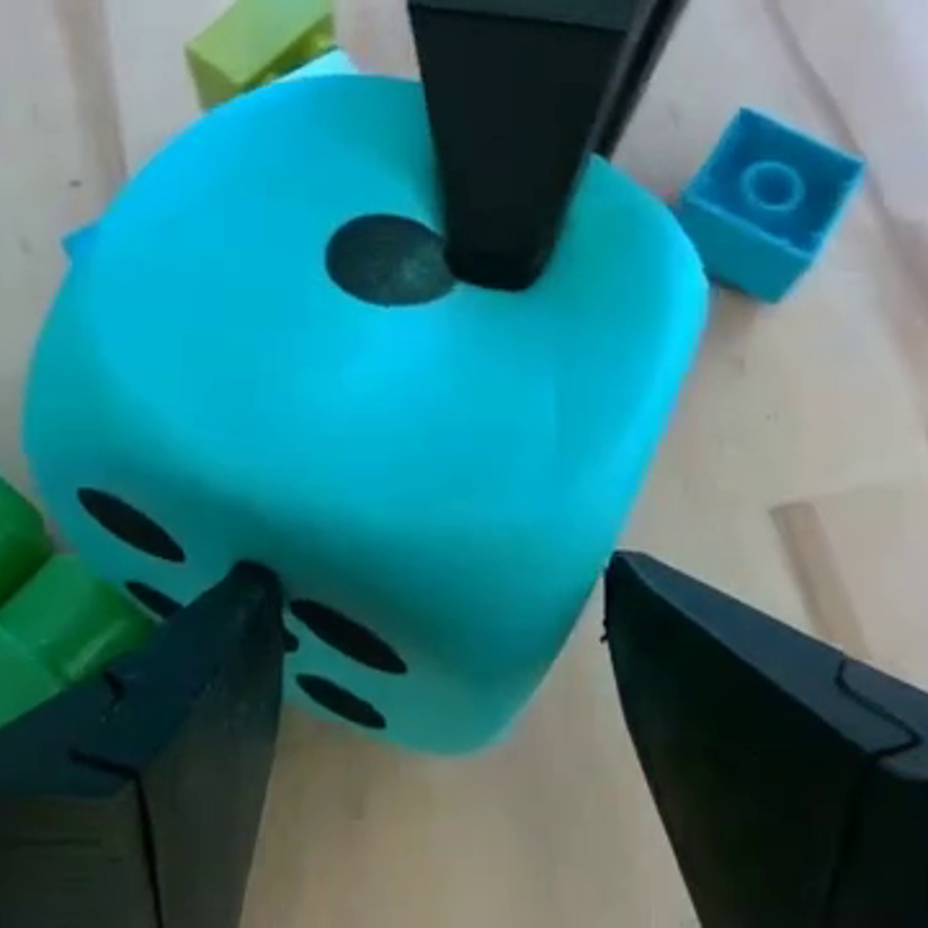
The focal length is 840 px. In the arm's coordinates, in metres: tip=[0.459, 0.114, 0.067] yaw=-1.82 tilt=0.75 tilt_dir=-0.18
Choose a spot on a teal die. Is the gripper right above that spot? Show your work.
Teal die: pixel (323, 413)
Where the gripper would land: (466, 606)
Error right in the picture ≈ -0.016 m
Error up in the picture ≈ 0.017 m
Picture right, in the arm's axes = (cos(yaw), sin(yaw)) = (cos(-1.82), sin(-1.82)) = (-0.247, -0.969)
Picture up, in the arm's axes = (-sin(yaw), cos(yaw)) = (0.969, -0.247)
Move = error right × picture right + error up × picture up = -0.016 × (-0.247, -0.969) + 0.017 × (0.969, -0.247) = (0.020, 0.011) m
New position = tip + move = (0.459, 0.114) + (0.020, 0.011) = (0.479, 0.125) m
Distance to move = √(0.020² + 0.011²) = 0.023 m
Lined up (within 0.02 m)? 0.023 ≥ 0.02, so no
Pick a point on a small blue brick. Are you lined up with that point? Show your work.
Small blue brick: pixel (777, 181)
Where the gripper would land: (466, 606)
Error right in the picture ≈ 0.076 m
Error up in the picture ≈ 0.109 m
Picture right, in the arm's axes = (cos(yaw), sin(yaw)) = (cos(-1.82), sin(-1.82)) = (-0.247, -0.969)
Picture up, in the arm's axes = (-sin(yaw), cos(yaw)) = (0.969, -0.247)
Move = error right × picture right + error up × picture up = 0.076 × (-0.247, -0.969) + 0.109 × (0.969, -0.247) = (0.087, -0.101) m
New position = tip + move = (0.459, 0.114) + (0.087, -0.101) = (0.546, 0.013) m
Distance to move = √(0.087² + (-0.101)²) = 0.133 m
Lined up (within 0.02 m)? 0.133 ≥ 0.02, so no
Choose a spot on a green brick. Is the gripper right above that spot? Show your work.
Green brick: pixel (253, 63)
Where the gripper would land: (466, 606)
Error right in the picture ≈ -0.043 m
Error up in the picture ≈ 0.133 m
Picture right, in the arm's axes = (cos(yaw), sin(yaw)) = (cos(-1.82), sin(-1.82)) = (-0.247, -0.969)
Picture up, in the arm's axes = (-sin(yaw), cos(yaw)) = (0.969, -0.247)
Move = error right × picture right + error up × picture up = -0.043 × (-0.247, -0.969) + 0.133 × (0.969, -0.247) = (0.139, 0.009) m
New position = tip + move = (0.459, 0.114) + (0.139, 0.009) = (0.598, 0.123) m
Distance to move = √(0.139² + 0.009²) = 0.139 m
Lined up (within 0.02 m)? 0.139 ≥ 0.02, so no
